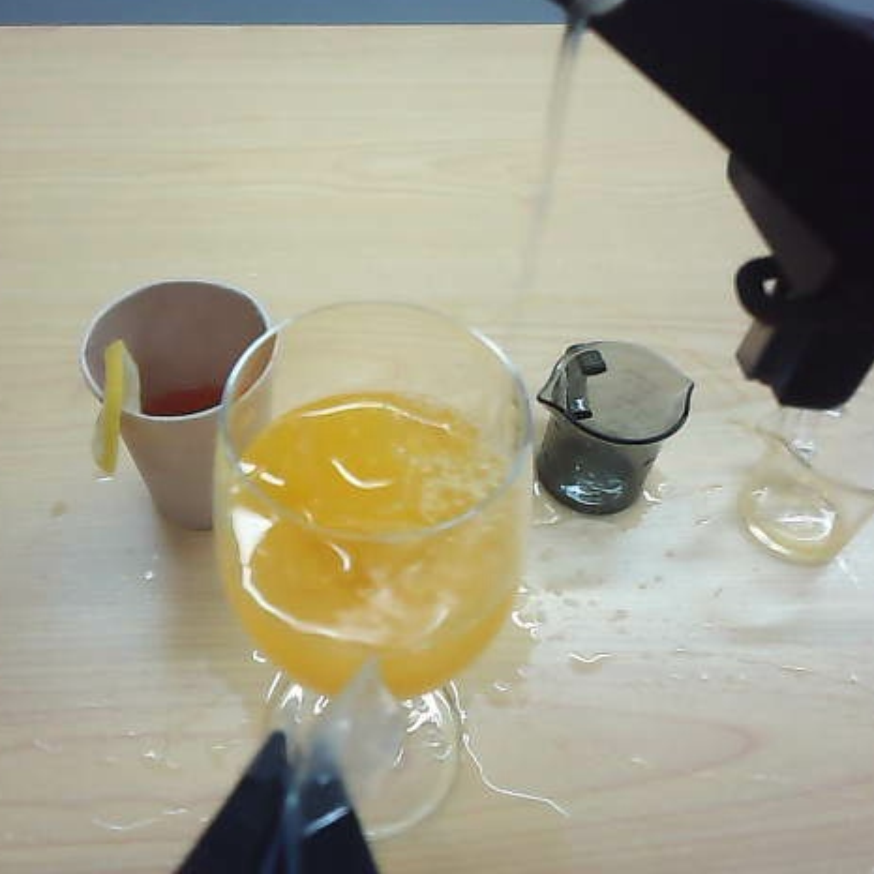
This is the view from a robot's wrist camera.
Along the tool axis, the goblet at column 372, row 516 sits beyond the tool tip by 9.7 cm.
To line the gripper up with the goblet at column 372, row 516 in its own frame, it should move 0.7 cm to the right and 3.5 cm down.
